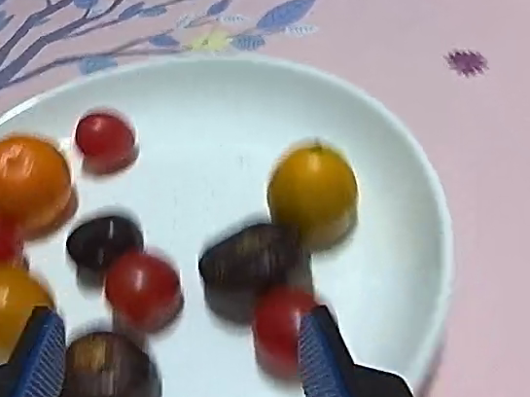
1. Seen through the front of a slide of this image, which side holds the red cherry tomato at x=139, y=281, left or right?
left
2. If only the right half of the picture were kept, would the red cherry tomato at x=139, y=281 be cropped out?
yes
